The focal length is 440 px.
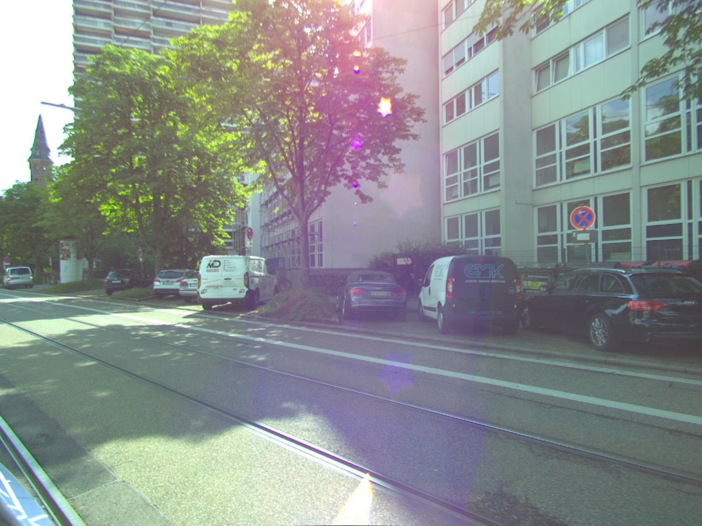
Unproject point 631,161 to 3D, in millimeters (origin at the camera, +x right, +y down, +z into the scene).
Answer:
(10756, -3799, 16822)

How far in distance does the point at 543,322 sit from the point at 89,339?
10041mm

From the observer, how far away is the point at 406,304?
12.0 metres

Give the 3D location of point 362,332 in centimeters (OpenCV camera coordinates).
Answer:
(27, 160, 1032)

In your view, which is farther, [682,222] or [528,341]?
[682,222]

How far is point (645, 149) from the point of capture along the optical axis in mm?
16438

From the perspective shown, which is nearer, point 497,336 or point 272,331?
point 497,336

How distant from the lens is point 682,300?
664cm

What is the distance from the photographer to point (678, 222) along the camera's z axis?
15.4 m

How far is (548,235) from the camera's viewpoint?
2092cm

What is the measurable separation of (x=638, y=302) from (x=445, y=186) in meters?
20.0

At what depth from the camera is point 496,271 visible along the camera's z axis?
9.12 meters

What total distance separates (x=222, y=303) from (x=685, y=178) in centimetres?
1644

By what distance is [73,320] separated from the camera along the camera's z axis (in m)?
13.7

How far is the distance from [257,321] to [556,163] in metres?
17.3

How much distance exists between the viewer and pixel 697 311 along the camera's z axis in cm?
668

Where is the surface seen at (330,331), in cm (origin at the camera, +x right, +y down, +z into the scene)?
(-50, 161, 1062)

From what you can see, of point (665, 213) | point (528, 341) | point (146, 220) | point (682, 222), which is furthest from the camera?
point (146, 220)

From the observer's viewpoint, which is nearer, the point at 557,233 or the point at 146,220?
the point at 557,233

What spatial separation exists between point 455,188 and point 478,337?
59.8 ft

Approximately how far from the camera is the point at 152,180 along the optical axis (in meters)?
24.9

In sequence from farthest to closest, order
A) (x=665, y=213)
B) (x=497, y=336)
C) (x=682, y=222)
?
(x=665, y=213)
(x=682, y=222)
(x=497, y=336)

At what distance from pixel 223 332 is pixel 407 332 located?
14.4ft
